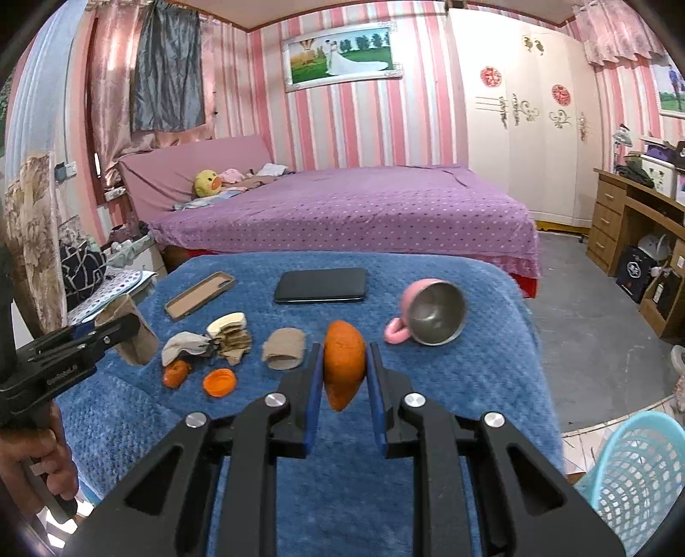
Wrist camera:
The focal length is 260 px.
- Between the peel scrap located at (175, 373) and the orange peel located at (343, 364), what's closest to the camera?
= orange peel
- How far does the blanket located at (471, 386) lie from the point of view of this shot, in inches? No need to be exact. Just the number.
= 10
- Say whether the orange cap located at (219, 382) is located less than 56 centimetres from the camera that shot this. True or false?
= true
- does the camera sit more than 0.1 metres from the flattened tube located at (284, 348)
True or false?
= true
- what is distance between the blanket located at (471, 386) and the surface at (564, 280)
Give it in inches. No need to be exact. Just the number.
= 64
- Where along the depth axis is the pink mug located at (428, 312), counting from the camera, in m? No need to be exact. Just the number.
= 0.33
